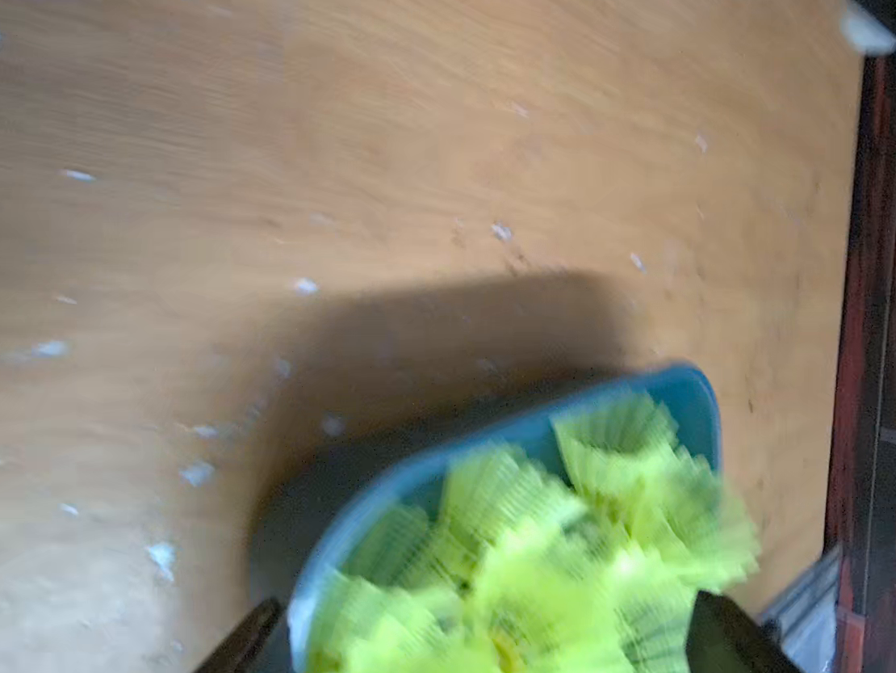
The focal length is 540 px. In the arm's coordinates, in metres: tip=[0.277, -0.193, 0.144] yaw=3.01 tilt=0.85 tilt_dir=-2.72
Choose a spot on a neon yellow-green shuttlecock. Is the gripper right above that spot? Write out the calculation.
Neon yellow-green shuttlecock: pixel (537, 603)
Spot straight below the gripper: (215, 448)
Error right in the image ≈ 0.104 m
Error up in the image ≈ -0.071 m
Image right, in the arm's axes = (cos(yaw), sin(yaw)) = (cos(3.01), sin(3.01)) = (-0.991, 0.131)
Image up, in the arm's axes = (-sin(yaw), cos(yaw)) = (-0.131, -0.991)
Move = error right · image right + error up · image up = 0.104 · (-0.991, 0.131) + (-0.071) · (-0.131, -0.991) = (-0.094, 0.084) m
Target = tip + move = (0.277, -0.193) + (-0.094, 0.084) = (0.183, -0.109) m
Distance to move = √((-0.094)² + 0.084²) = 0.126 m
Lined up (within 0.02 m)? 0.126 ≥ 0.02, so no
